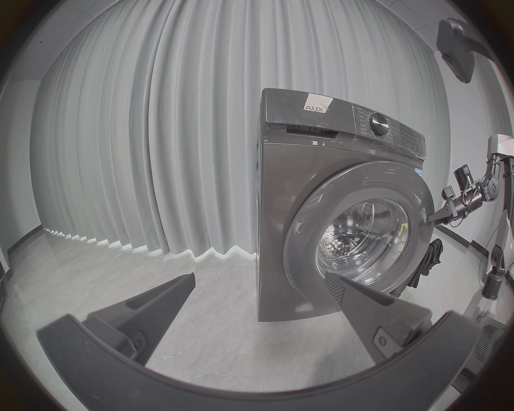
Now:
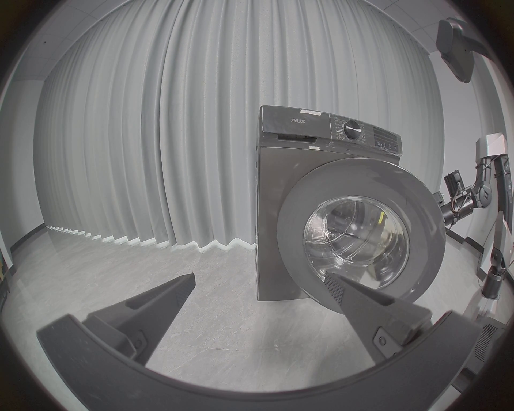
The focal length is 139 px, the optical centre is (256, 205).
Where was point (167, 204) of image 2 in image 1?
[158, 209]
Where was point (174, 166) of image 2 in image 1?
[165, 168]
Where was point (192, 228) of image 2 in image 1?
[186, 235]
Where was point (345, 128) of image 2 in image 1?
[371, 121]
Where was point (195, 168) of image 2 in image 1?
[188, 169]
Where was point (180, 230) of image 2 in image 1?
[172, 237]
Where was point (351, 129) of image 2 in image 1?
[377, 124]
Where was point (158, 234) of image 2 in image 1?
[149, 242]
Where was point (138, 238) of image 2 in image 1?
[130, 245]
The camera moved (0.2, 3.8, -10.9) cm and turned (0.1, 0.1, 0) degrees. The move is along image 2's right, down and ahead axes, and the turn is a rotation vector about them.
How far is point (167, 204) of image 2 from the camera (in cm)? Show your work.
Same point in image 1: (158, 209)
Lens distortion: too large to triangulate
Estimated depth ≈ 92.1 cm
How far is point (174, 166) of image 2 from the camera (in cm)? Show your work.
Same point in image 1: (165, 168)
Lens distortion: too large to triangulate
Estimated depth ≈ 87.3 cm
